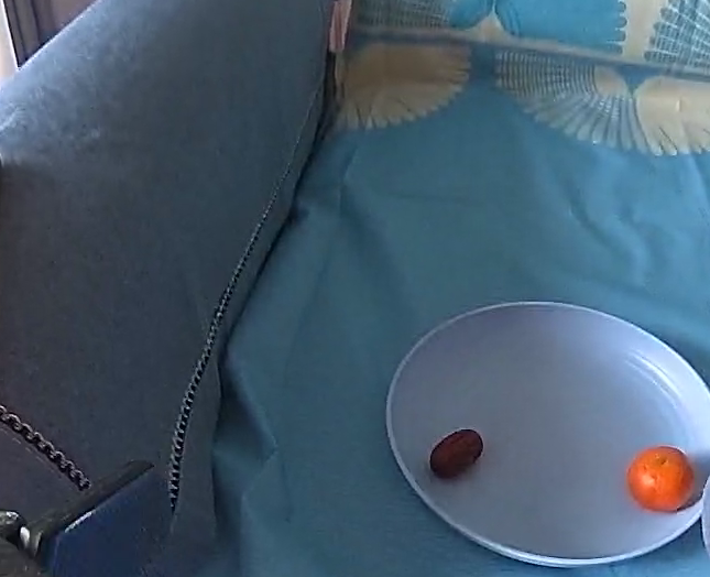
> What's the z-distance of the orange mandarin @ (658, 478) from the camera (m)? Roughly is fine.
0.41 m
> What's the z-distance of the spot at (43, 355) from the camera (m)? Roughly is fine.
0.34 m
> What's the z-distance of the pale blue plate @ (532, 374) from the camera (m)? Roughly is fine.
0.50 m
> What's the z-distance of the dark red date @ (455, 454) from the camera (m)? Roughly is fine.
0.44 m
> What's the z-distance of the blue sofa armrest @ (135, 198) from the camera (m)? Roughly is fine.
0.43 m
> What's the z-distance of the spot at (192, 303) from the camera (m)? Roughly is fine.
0.45 m
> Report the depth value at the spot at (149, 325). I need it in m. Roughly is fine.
0.41 m
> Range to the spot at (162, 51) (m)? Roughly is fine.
0.53 m
